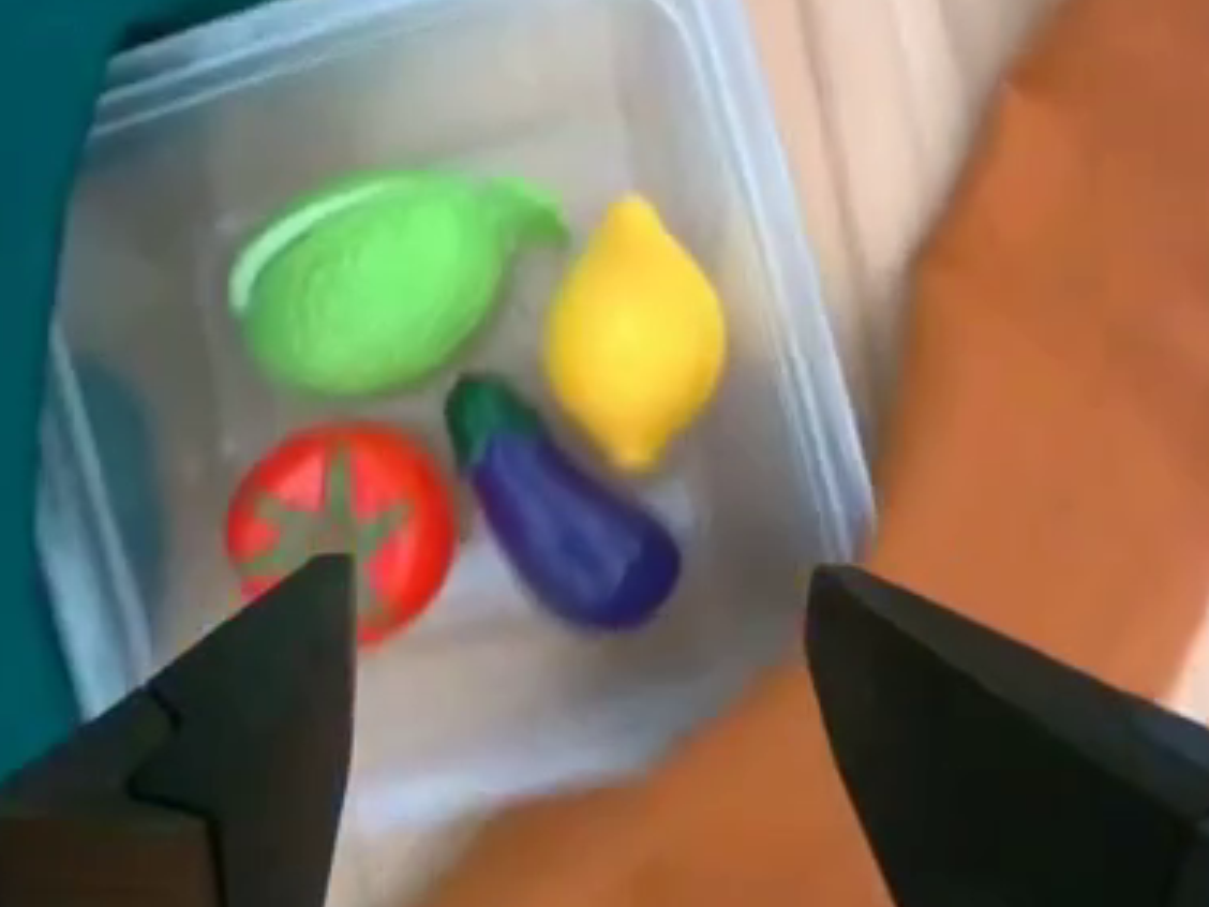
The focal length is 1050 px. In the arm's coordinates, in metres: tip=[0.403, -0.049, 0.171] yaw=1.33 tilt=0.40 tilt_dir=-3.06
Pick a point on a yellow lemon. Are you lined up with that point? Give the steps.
Yellow lemon: pixel (635, 332)
Going straight down, the gripper lands at: (599, 524)
Error right in the picture ≈ 0.008 m
Error up in the picture ≈ 0.044 m
Picture right, in the arm's axes = (cos(yaw), sin(yaw)) = (cos(1.33), sin(1.33)) = (0.238, 0.971)
Picture up, in the arm's axes = (-sin(yaw), cos(yaw)) = (-0.971, 0.238)
Move = error right × picture right + error up × picture up = 0.008 × (0.238, 0.971) + 0.044 × (-0.971, 0.238) = (-0.041, 0.018) m
Goal = tip + move = (0.403, -0.049) + (-0.041, 0.018) = (0.362, -0.031) m
Distance to move = √((-0.041)² + 0.018²) = 0.045 m
Lined up (within 0.02 m)? 0.045 ≥ 0.02, so no
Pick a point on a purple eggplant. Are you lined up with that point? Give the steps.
Purple eggplant: pixel (570, 525)
Going straight down, the gripper lands at: (599, 524)
Error right in the picture ≈ -0.006 m
Error up in the picture ≈ 0.001 m
Picture right, in the arm's axes = (cos(yaw), sin(yaw)) = (cos(1.33), sin(1.33)) = (0.238, 0.971)
Picture up, in the arm's axes = (-sin(yaw), cos(yaw)) = (-0.971, 0.238)
Move = error right × picture right + error up × picture up = -0.006 × (0.238, 0.971) + 0.001 × (-0.971, 0.238) = (-0.002, -0.006) m
Goal = tip + move = (0.403, -0.049) + (-0.002, -0.006) = (0.401, -0.055) m
Distance to move = √((-0.002)² + (-0.006)²) = 0.006 m
Lined up (within 0.02 m)? 0.006 < 0.02, so yes
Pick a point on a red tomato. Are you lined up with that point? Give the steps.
Red tomato: pixel (342, 529)
Going straight down, the gripper lands at: (599, 524)
Error right in the picture ≈ -0.057 m
Error up in the picture ≈ -0.001 m
Picture right, in the arm's axes = (cos(yaw), sin(yaw)) = (cos(1.33), sin(1.33)) = (0.238, 0.971)
Picture up, in the arm's axes = (-sin(yaw), cos(yaw)) = (-0.971, 0.238)
Move = error right × picture right + error up × picture up = -0.057 × (0.238, 0.971) + (-0.001) × (-0.971, 0.238) = (-0.013, -0.056) m
Goal = tip + move = (0.403, -0.049) + (-0.013, -0.056) = (0.390, -0.105) m
Distance to move = √((-0.013)² + (-0.056)²) = 0.057 m
Lined up (within 0.02 m)? 0.057 ≥ 0.02, so no
